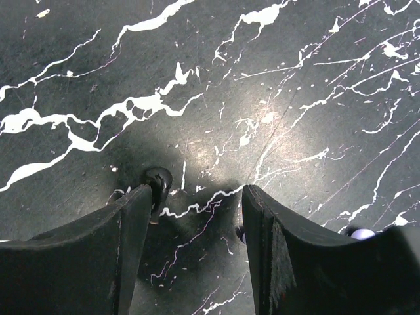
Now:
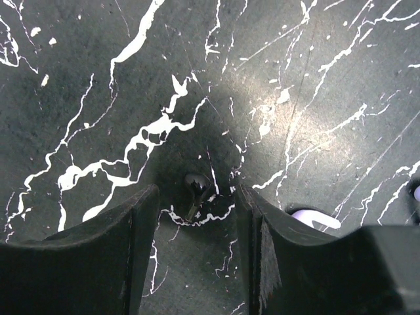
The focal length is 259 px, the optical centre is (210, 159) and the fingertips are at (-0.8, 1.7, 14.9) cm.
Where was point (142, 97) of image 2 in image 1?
[141, 70]
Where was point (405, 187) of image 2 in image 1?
[344, 230]
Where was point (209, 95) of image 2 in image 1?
[205, 93]
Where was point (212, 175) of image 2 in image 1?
[183, 168]
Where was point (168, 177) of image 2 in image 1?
[137, 156]
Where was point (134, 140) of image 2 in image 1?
[116, 107]
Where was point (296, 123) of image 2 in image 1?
[272, 144]
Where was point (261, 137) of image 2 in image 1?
[239, 146]
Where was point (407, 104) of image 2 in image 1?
[356, 159]
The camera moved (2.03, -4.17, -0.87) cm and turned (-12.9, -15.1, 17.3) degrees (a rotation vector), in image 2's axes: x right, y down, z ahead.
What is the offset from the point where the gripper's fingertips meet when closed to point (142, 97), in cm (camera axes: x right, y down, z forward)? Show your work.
Match in image 1: (141, 70)
Lens distortion: small
Without the rotation = (141, 70) rotated by (12.9, 15.1, -17.3) degrees = (174, 22)
Disparity in y = 22 - 97 = -75 px
Pixels from centre = 22 - 159 = -137 px
Depth = (focal length · move down - pixels from centre · move ahead) / disparity = (259 · (-4.17) - (-137) · (-0.87)) / (-75) = (-1080.03 - 119.19) / (-75) = -1199.22 / (-75) = 16.0 cm
Right of the camera = (x - centre x) · depth / focal length = (142 - 210) · 16.0 / 259 = -4.2 cm
Down from the camera = (y - centre y) · depth / focal length = (97 - 159) · 16.0 / 259 = -3.8 cm
From the fingertips = (right, down, depth) - fingertips = (-4.2, -3.8, 16.0) - (-0.8, 1.7, 14.9) = (-3.4, -5.5, 1.1) cm
Between the fingers? no
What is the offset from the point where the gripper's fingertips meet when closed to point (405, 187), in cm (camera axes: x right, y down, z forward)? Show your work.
Match in image 1: (344, 230)
Lens distortion: small
Without the rotation = (344, 230) rotated by (12.9, 15.1, -17.3) degrees = (452, 117)
Disparity in y = 117 - 187 = -70 px
Pixels from centre = 117 - 159 = -42 px
Depth = (focal length · move down - pixels from centre · move ahead) / disparity = (259 · (-4.17) - (-42) · (-0.87)) / (-70) = (-1080.03 - 36.54) / (-70) = -1116.57 / (-70) = 16.0 cm
Right of the camera ≈ 12.2 cm
Down from the camera ≈ 1.7 cm
From the fingertips = (right, down, depth) - fingertips = (12.2, 1.7, 16.0) - (-0.8, 1.7, 14.9) = (13.0, 0.0, 1.1) cm
Between the fingers? no
